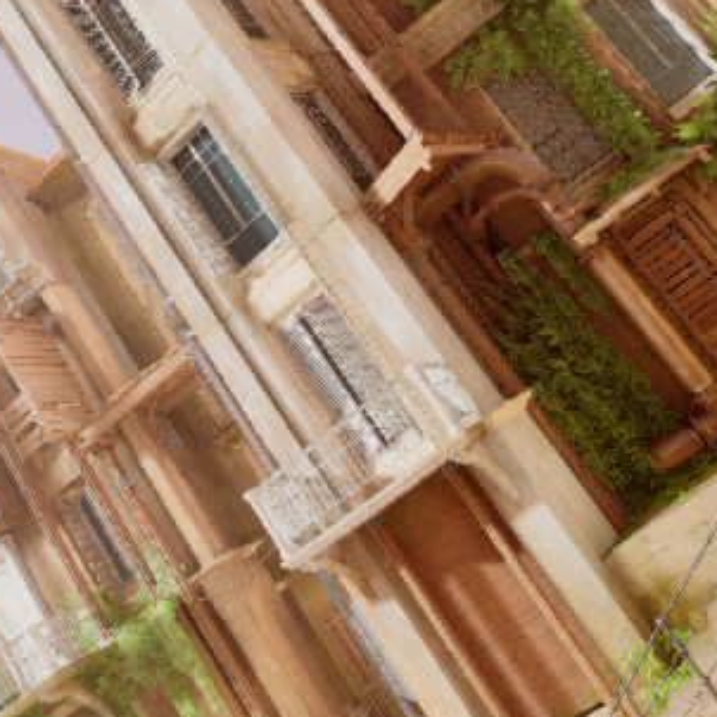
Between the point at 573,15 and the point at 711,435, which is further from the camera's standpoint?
the point at 573,15

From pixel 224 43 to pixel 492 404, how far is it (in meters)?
7.45

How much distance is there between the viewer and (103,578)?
18394mm

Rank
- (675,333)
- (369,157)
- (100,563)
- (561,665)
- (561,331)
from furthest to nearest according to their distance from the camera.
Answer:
1. (100,563)
2. (369,157)
3. (561,331)
4. (675,333)
5. (561,665)

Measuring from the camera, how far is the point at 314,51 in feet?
48.1

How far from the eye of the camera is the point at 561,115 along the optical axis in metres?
13.7

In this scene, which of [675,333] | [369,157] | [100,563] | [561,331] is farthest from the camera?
[100,563]

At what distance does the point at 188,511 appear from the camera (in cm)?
1729

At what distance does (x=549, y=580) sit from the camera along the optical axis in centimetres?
1055

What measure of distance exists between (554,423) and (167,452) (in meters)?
9.62

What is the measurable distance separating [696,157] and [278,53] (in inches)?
307

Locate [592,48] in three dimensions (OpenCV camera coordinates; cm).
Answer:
(418, -555, 1323)

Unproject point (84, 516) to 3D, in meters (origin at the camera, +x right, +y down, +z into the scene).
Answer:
(-6.65, 3.80, 18.92)

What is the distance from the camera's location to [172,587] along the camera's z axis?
17308mm

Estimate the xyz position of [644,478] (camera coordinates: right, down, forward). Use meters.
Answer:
(4.42, 1.82, 11.62)

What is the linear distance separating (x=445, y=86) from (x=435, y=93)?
1018 millimetres

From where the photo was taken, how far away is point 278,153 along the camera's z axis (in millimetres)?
12120

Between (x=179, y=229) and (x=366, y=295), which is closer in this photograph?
(x=366, y=295)

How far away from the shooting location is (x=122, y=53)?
13944 mm

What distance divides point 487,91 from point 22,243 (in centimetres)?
1188

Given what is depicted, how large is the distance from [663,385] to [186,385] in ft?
36.7

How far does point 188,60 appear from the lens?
506 inches
